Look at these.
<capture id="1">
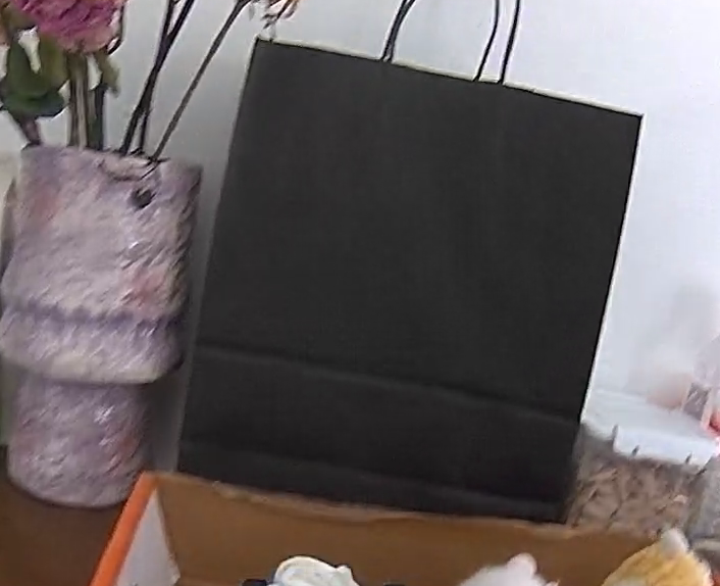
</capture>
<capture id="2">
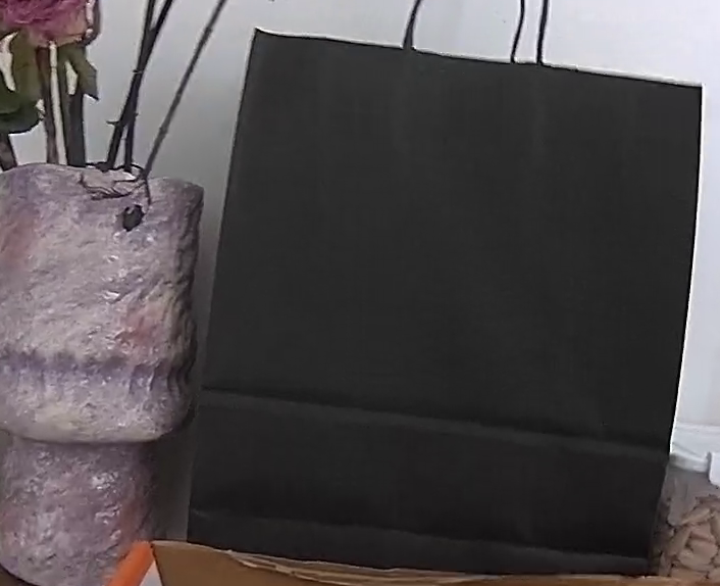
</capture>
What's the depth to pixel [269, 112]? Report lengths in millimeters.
399
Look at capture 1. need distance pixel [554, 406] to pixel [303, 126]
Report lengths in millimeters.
238
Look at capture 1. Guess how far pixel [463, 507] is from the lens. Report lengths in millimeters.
486
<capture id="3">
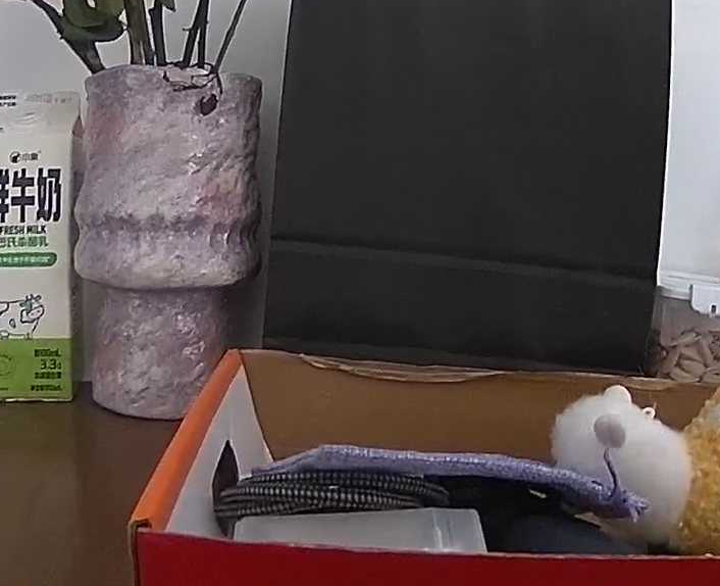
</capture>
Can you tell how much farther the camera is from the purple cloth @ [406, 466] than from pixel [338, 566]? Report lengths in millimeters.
59
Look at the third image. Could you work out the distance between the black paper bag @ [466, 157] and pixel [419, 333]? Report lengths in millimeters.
118
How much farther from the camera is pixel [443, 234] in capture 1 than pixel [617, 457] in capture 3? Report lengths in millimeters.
154
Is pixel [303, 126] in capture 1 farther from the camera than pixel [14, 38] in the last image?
no
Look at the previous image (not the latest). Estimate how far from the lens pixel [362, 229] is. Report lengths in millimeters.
398
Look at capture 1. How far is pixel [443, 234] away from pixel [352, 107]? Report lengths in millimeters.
97
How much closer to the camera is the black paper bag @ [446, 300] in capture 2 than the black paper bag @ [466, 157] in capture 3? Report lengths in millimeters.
89
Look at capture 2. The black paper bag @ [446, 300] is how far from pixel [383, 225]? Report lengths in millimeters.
51
